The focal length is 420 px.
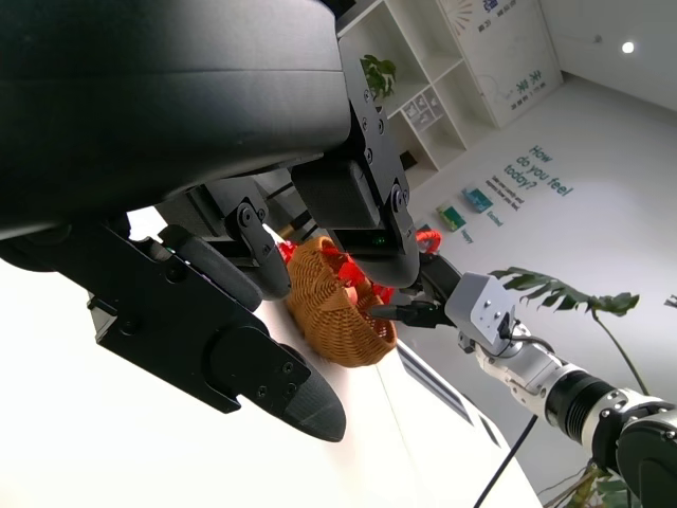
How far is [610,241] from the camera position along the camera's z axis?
9.045 ft

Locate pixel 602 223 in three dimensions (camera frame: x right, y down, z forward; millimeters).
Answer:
(1771, -207, 2855)

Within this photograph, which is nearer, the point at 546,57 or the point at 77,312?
the point at 77,312

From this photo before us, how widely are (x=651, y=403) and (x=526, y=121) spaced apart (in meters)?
3.86

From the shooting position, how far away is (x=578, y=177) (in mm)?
3151

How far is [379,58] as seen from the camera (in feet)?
12.10

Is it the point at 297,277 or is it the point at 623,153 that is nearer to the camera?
the point at 297,277

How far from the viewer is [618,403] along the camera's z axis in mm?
392

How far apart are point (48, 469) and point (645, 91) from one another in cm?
393.5

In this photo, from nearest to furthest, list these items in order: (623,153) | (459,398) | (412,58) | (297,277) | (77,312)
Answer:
(77,312)
(297,277)
(459,398)
(623,153)
(412,58)

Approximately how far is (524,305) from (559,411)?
8.689 ft

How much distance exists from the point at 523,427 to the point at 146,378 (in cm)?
267.2

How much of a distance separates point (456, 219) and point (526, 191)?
595 millimetres

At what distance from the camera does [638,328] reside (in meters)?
2.41

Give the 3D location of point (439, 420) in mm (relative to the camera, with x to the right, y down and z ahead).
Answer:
(188, 329, 824)

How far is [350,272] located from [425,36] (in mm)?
3688

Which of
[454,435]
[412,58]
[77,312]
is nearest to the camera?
[77,312]

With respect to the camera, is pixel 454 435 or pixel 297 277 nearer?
pixel 297 277

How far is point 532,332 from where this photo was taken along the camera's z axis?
8.975 ft

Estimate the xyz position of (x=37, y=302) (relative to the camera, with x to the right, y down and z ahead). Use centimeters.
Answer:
(-18.6, 2.9, 25.2)

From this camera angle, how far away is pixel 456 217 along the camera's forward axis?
3.62 metres

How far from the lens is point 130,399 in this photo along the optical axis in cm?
26.2

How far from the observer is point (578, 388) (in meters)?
0.42
